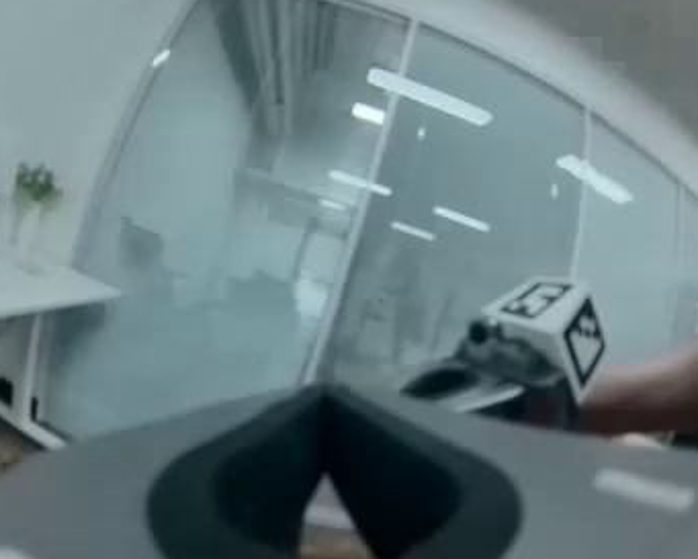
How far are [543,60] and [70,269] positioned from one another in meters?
2.596

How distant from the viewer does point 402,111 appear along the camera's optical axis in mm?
1218

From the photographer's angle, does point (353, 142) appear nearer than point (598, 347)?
No

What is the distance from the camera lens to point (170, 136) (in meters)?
1.086

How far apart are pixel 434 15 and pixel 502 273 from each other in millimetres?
1345

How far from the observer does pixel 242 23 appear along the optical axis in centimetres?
109.6

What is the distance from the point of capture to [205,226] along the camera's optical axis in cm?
112.7

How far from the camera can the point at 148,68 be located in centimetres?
101.0

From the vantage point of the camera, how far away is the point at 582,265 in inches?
56.36

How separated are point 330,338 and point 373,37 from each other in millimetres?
1380

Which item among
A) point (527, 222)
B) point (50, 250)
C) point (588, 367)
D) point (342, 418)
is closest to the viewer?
point (342, 418)

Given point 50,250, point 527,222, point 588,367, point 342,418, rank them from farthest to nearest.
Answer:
point 527,222, point 50,250, point 588,367, point 342,418

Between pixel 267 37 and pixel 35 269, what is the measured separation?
135.2cm

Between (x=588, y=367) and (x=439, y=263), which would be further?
(x=439, y=263)

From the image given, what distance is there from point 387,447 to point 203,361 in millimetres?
1255

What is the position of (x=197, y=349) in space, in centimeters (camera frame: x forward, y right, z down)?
(114.6, -59.4, 29.1)

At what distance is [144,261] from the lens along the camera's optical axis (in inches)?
43.06

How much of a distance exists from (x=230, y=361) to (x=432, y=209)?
1.033 m

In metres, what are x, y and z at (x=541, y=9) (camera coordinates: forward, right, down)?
(1.338, 1.269, -1.630)

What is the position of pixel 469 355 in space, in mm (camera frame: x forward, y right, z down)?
(249, 99, 63)

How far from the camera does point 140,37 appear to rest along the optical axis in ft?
3.213

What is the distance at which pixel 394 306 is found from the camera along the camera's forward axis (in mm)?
1254

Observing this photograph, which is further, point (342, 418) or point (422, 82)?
point (422, 82)
